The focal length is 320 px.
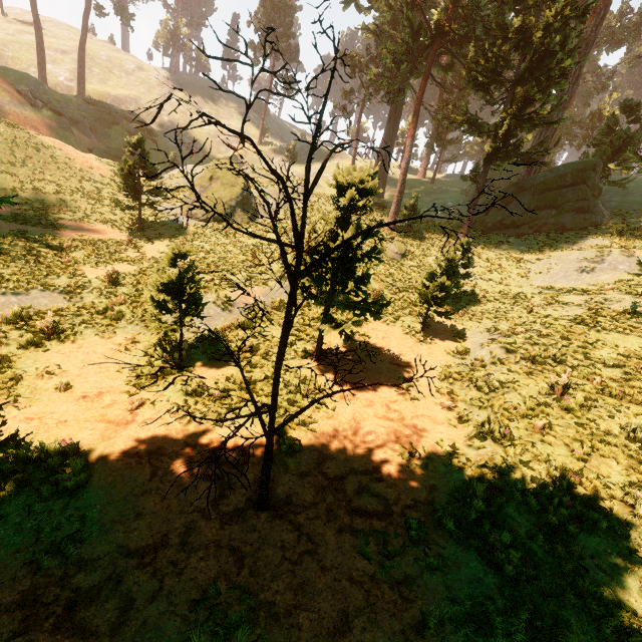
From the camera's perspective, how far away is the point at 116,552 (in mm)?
4848

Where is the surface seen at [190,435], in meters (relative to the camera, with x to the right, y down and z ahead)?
(-2.96, 2.60, 7.26)

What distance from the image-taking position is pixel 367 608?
4.48 meters

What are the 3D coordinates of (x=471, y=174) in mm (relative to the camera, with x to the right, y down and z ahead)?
(11603, -11295, 24672)

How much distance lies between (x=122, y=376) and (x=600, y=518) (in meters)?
11.2

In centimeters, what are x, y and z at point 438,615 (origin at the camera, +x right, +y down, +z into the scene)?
(161, 402, 438)

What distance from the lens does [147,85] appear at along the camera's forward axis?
5962cm

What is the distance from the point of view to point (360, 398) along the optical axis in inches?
367

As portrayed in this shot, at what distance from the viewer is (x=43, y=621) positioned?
3984mm

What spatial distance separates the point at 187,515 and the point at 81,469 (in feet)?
7.36

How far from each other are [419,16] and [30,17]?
3334 inches

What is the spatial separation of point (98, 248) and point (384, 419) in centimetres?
1777

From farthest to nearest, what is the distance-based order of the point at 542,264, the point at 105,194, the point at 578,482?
the point at 105,194
the point at 542,264
the point at 578,482

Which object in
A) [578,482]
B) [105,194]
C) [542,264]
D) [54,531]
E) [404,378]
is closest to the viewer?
[54,531]

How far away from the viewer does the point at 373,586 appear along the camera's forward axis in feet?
15.6

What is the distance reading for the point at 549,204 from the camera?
26016 mm

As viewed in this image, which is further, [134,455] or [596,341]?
[596,341]

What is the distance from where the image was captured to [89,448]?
660 cm

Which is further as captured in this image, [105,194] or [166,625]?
[105,194]

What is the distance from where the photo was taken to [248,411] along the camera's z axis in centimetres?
813

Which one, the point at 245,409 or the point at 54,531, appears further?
the point at 245,409

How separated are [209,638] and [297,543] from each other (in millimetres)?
1659

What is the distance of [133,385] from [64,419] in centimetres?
171
